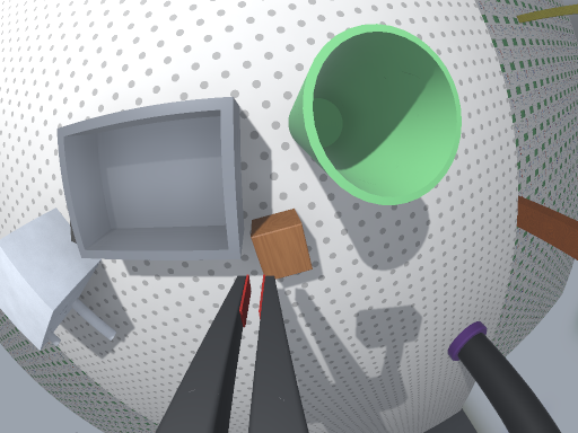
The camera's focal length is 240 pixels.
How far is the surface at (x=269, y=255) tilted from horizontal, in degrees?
0

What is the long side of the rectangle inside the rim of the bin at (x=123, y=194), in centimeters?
12

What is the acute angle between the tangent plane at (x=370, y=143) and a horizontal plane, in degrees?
85

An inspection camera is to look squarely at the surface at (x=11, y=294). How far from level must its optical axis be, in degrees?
90

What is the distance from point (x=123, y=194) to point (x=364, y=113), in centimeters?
19

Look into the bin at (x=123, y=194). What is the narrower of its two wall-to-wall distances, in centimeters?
8

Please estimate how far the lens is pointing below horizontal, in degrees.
69

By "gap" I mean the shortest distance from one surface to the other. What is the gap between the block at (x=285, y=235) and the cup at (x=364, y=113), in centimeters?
5

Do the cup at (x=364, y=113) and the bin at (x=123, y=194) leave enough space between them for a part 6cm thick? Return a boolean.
false

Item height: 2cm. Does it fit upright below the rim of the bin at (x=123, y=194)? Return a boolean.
true

